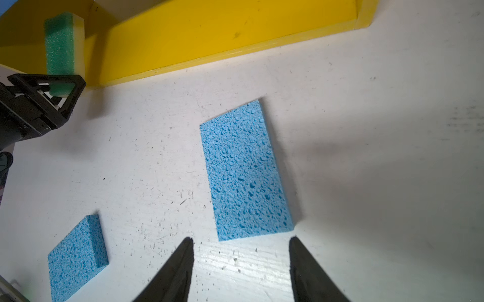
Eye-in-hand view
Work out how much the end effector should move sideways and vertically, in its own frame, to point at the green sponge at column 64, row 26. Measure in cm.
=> 27.0 left, 12.7 up
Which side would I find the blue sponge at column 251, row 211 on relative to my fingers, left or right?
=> right
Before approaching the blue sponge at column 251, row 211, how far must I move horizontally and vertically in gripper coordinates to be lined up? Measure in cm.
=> 1.1 right, 3.4 down
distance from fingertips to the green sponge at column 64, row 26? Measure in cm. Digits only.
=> 39.3
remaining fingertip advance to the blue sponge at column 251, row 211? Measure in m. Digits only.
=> 0.056
